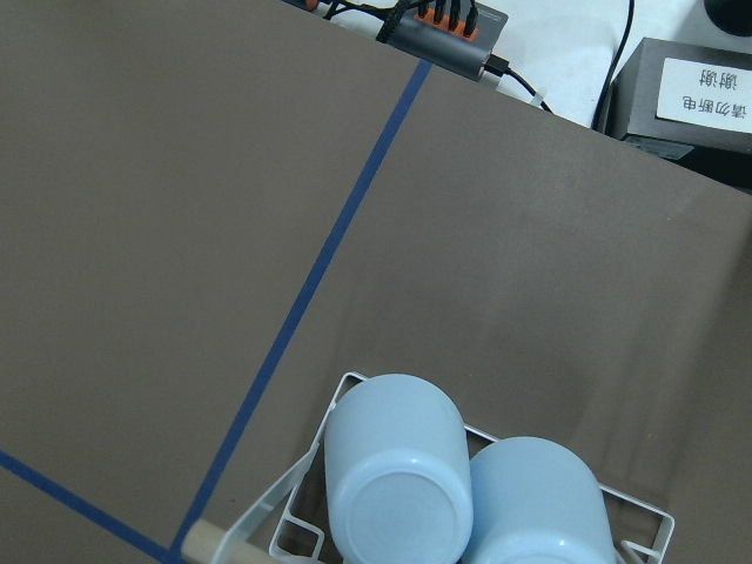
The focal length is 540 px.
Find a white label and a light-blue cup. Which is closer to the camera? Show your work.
White label: at (706, 94), depth ≈ 41.3 cm
Light-blue cup: at (395, 443), depth ≈ 21.7 cm
Depths: 21.7 < 41.3
Closer: light-blue cup
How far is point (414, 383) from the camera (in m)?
0.267
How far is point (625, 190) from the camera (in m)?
0.376
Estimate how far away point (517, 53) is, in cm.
49.7
